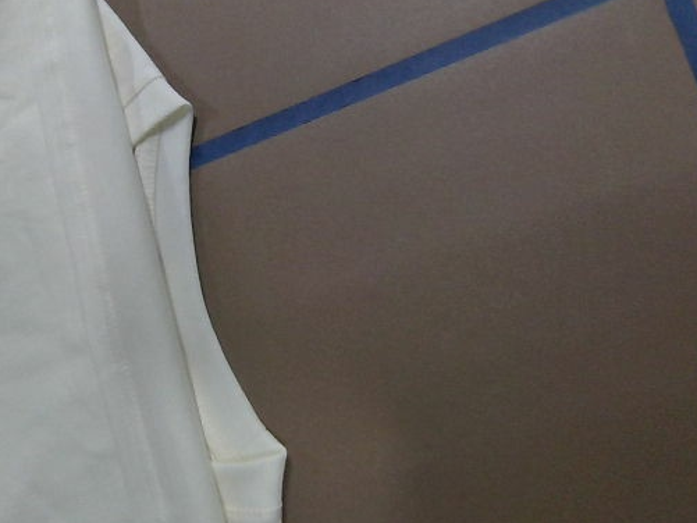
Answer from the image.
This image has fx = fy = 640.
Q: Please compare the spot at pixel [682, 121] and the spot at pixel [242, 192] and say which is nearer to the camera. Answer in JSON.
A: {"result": "spot at pixel [682, 121]"}
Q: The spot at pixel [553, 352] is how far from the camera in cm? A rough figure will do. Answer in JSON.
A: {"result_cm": 25}
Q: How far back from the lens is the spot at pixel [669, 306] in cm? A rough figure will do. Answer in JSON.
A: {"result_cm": 25}
